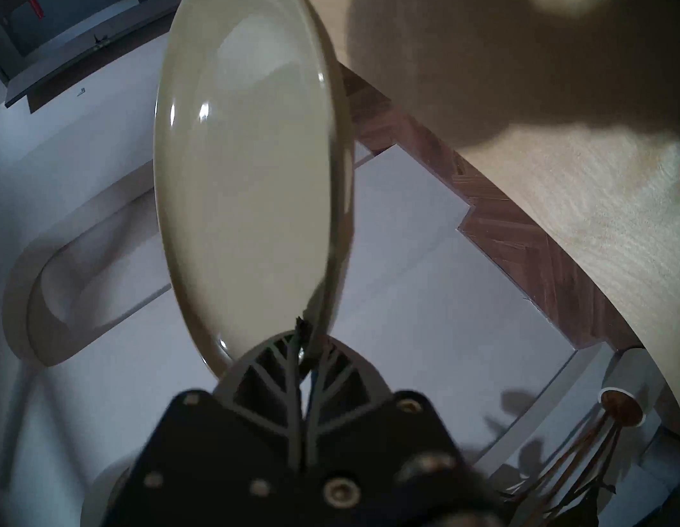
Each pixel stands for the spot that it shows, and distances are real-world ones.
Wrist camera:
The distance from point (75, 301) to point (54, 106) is 2.11 m.
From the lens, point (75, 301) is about 1.42 m away.
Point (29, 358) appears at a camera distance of 1.17 m.
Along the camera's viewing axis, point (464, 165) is 1.27 m out.
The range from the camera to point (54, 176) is 1.54 m.
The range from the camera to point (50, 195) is 1.48 m.
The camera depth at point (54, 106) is 2.13 m.
